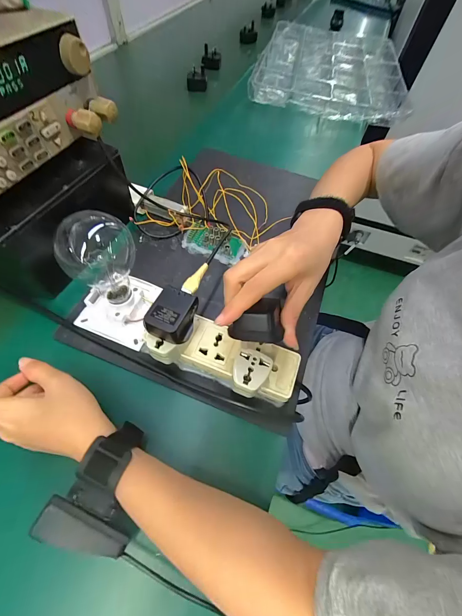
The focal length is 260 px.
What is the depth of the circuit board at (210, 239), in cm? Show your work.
Edge pixels: (182, 238), (243, 243)
Physical span ≈ 9.1 cm
Apparent span = √((243 - 182)² + (243 - 238)²) = 61 px
Depth = focal length · physical span / apparent span = 260 · 9.1 / 61 = 38.8 cm
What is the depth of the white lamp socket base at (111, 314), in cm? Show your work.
Edge pixels: (75, 318), (142, 346)
Physical span ≈ 8.9 cm
Apparent span = √((142 - 75)² + (346 - 318)²) = 73 px
Depth = focal length · physical span / apparent span = 260 · 8.9 / 73 = 31.7 cm
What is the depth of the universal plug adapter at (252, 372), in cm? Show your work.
Edge pixels: (260, 351), (239, 394)
Physical span ≈ 4.7 cm
Apparent span = √((260 - 239)² + (394 - 351)²) = 48 px
Depth = focal length · physical span / apparent span = 260 · 4.7 / 48 = 25.5 cm
